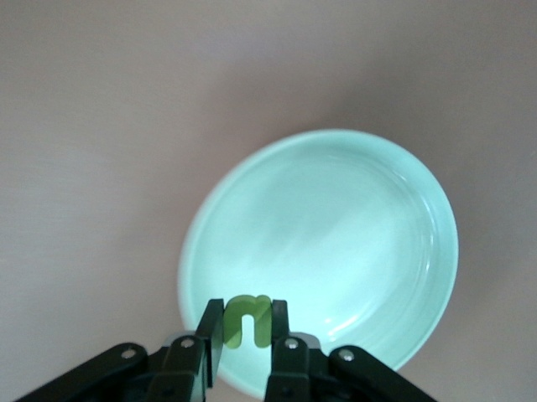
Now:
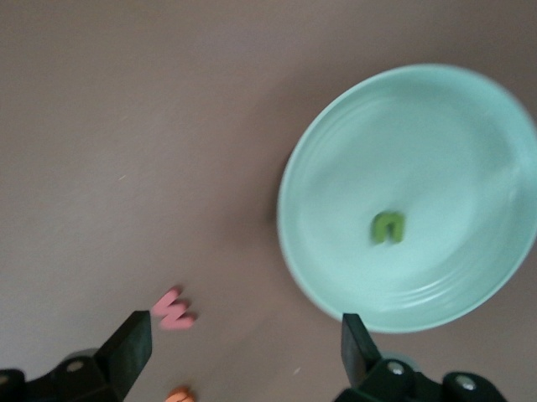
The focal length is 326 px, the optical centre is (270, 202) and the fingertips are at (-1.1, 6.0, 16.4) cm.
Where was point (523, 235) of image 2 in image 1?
[444, 283]
